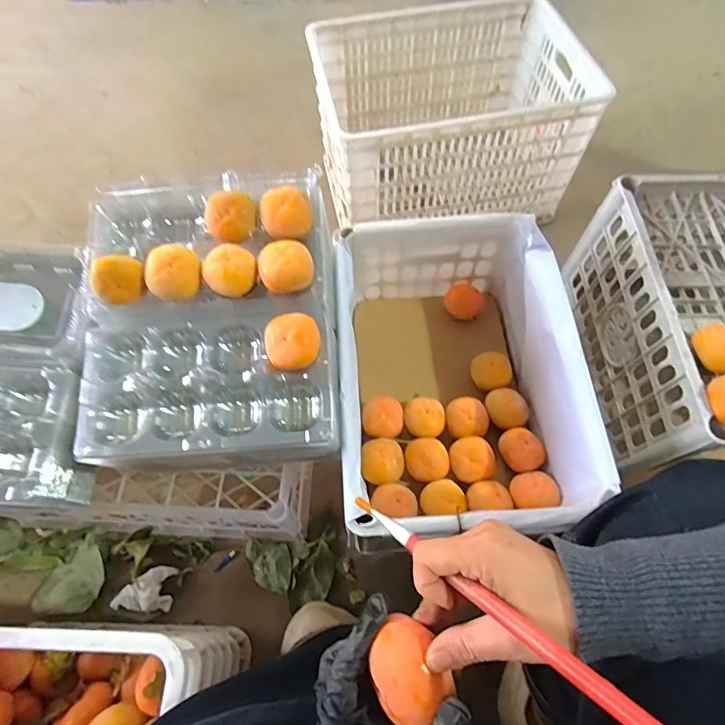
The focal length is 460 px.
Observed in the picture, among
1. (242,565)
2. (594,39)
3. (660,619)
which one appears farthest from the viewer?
(594,39)

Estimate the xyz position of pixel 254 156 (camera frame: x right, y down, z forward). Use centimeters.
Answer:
(-26.2, -49.6, 111.0)

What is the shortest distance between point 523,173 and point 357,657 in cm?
86.9

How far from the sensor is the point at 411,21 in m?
0.92

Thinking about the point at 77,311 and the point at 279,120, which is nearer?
the point at 77,311

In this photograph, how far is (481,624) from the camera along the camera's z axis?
0.26 meters

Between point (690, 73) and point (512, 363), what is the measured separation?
1201 mm

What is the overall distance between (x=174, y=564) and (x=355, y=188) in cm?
67.5

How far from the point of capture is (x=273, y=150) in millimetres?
1106

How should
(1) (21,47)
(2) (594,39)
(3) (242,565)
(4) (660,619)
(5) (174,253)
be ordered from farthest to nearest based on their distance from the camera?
(2) (594,39) → (1) (21,47) → (3) (242,565) → (5) (174,253) → (4) (660,619)

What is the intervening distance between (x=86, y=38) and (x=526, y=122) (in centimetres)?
134.5

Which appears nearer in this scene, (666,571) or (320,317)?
(666,571)

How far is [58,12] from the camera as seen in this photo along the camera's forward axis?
1431 mm

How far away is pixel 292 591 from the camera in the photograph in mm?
665

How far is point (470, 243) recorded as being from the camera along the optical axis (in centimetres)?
70.3

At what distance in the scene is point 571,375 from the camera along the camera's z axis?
0.56 m

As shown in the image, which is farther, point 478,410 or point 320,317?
point 478,410

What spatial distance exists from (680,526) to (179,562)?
2.097 ft

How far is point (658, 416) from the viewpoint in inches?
24.83

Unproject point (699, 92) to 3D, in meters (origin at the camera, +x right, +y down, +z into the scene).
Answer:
(0.934, -0.750, 1.274)

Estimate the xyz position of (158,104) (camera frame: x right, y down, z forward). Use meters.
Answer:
(-0.549, -0.693, 1.239)

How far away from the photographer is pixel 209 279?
47.8 centimetres

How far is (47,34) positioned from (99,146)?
54.2 cm
